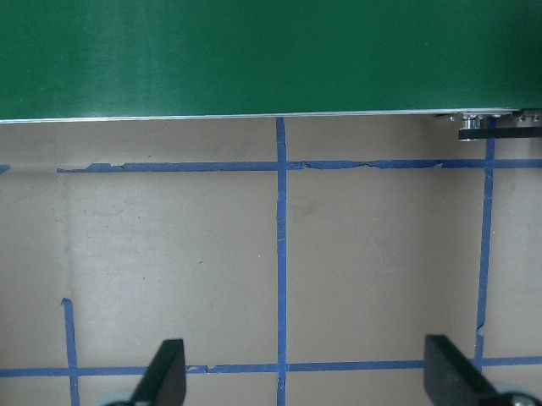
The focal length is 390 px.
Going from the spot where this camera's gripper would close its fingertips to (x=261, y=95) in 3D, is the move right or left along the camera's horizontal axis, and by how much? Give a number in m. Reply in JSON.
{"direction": "left", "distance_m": 0.022}

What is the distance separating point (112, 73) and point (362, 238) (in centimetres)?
31.4

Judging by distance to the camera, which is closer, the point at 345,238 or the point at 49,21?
the point at 49,21

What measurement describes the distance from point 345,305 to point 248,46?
0.306 meters

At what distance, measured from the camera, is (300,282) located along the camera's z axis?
0.463 meters

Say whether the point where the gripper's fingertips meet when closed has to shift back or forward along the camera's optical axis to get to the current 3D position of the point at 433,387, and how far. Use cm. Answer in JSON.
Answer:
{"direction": "back", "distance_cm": 2.3}

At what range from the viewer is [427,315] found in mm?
472

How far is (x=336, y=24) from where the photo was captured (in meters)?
0.363

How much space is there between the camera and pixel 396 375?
0.480m

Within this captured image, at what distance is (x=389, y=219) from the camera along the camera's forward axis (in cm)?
45.6

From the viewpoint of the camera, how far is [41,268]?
1.488ft

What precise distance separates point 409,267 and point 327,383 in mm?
173

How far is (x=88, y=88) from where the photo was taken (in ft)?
1.187

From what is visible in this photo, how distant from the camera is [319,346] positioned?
473mm

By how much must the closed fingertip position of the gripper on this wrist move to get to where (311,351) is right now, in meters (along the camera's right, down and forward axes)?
(0.034, 0.121, 0.314)

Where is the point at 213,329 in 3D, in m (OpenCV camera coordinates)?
(-0.070, 0.150, 0.468)

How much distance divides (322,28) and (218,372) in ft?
1.306

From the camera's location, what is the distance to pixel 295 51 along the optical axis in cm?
36.4

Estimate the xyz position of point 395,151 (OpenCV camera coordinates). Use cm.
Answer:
(13.9, -5.8, 44.7)

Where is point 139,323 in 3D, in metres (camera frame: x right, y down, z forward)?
(-0.157, 0.142, 0.465)

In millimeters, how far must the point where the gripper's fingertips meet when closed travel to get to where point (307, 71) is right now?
273

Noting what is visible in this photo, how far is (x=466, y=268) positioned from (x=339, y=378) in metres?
0.202

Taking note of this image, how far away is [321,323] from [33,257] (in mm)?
343

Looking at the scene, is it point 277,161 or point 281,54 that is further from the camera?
point 277,161
